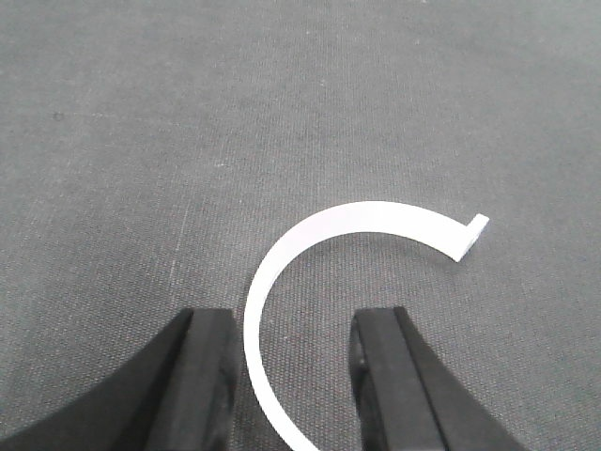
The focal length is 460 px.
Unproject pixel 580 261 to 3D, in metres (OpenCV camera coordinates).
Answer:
(0.197, 0.038, 0.314)

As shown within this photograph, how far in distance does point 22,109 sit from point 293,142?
20.7cm

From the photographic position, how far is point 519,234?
1.057 feet

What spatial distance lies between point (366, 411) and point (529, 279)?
259 mm

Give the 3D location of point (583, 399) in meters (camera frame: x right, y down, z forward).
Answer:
(0.164, 0.108, 0.259)

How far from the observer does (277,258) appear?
0.902ft

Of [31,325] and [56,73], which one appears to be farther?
[56,73]

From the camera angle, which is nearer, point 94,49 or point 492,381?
point 492,381

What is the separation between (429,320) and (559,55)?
333mm

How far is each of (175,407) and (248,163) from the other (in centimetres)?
27.2

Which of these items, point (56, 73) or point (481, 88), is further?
point (481, 88)

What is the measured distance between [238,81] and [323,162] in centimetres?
10.9

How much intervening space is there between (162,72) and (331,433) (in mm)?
301

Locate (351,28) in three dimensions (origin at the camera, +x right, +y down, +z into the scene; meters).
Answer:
(0.060, -0.172, 0.449)

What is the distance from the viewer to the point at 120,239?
0.293 metres

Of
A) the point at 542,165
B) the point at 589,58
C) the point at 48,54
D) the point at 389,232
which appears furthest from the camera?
the point at 589,58

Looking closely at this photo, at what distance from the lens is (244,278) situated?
11.18 inches

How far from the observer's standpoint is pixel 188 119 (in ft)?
1.178

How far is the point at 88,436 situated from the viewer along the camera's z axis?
2.52 inches

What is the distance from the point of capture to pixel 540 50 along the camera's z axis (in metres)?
0.458

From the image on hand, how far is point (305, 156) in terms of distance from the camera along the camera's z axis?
1.138 ft

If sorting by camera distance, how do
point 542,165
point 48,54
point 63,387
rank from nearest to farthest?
point 63,387 < point 542,165 < point 48,54

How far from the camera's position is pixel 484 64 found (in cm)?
43.5
